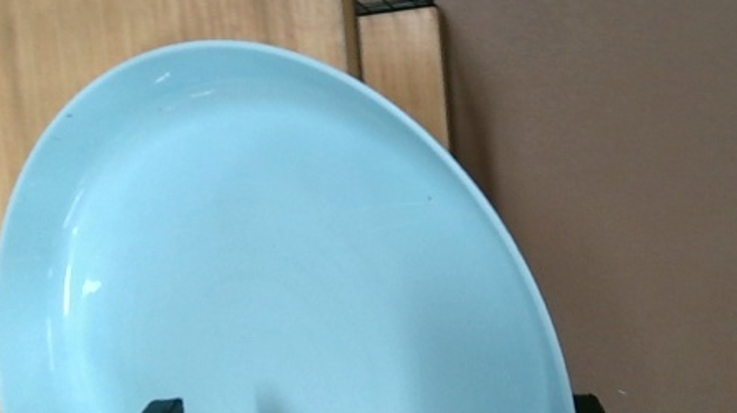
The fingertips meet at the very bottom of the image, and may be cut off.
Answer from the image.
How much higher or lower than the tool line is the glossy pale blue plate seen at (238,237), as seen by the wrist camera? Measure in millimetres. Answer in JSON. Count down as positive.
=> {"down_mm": -45}
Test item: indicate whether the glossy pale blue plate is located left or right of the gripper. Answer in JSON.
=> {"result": "left"}
